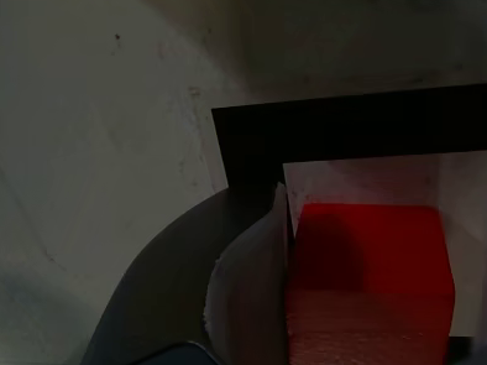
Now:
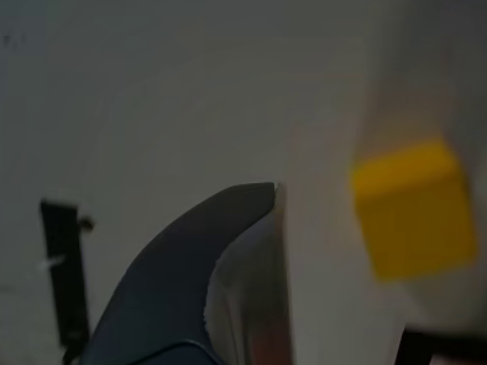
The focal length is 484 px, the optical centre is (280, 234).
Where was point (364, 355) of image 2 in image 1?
[178, 183]
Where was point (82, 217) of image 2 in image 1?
out of view
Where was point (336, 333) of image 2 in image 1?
[119, 152]
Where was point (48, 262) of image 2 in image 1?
out of view
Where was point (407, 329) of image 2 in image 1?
[220, 114]
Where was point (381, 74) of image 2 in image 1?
out of view
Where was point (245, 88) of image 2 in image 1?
out of view
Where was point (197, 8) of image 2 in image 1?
out of view
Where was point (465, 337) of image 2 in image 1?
[324, 102]
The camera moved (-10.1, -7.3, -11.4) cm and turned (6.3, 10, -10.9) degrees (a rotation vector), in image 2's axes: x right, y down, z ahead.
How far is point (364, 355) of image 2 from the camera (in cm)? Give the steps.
Same point in image 1: (178, 183)
Lens distortion: small
Without the rotation = (178, 183) rotated by (-6.3, -10, 10.9) degrees = (94, 208)
Disparity in x = 94 − 364 = -270 px
Pixels from centre = 94 − 280 = -186 px
Depth = (focal length × move right − pixels from centre × move ahead) / disparity = (484 × (-10.1) − (-186) × (-11.4)) / (-270) = (-4888.4 − 2120.4) / (-270) = -7008.8 / (-270) = 26.0 cm
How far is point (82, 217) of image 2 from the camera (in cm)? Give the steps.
Same point in image 1: out of view, so can't triangulate
Estimated depth ≈ 24.4 cm
